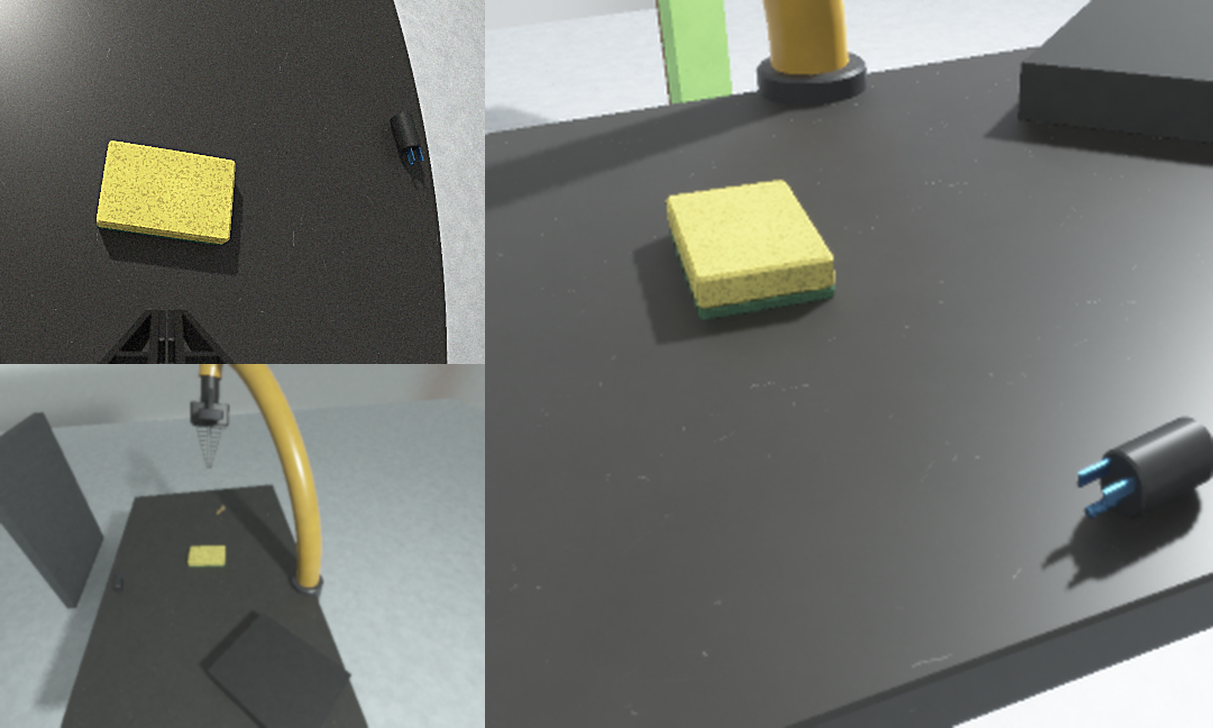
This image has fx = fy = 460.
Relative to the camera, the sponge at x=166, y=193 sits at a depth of 37.9 centimeters.
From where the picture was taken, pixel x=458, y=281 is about 158.9 centimeters away.
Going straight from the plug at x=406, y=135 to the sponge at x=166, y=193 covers 26.6 centimeters.
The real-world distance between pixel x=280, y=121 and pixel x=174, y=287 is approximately 19.4 centimeters.
